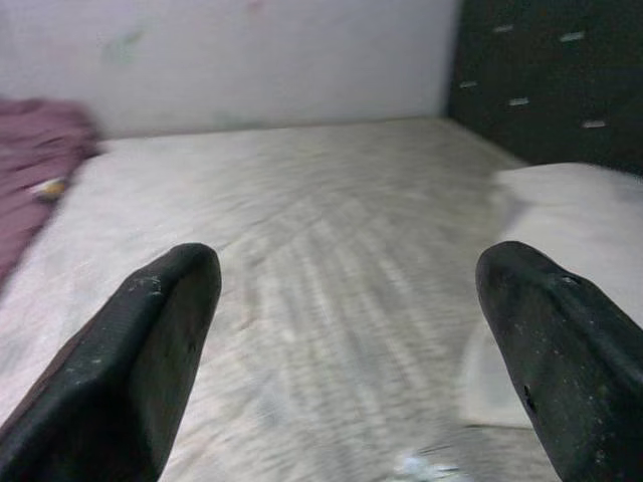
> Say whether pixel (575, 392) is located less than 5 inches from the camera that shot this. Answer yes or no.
Yes.
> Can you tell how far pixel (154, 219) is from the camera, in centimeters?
90.2 centimeters.
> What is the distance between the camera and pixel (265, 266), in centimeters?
76.5 centimeters.
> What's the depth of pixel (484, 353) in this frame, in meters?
0.522 meters.
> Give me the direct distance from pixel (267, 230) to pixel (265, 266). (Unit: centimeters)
12.6 centimeters.
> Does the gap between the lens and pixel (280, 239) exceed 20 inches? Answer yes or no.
Yes.
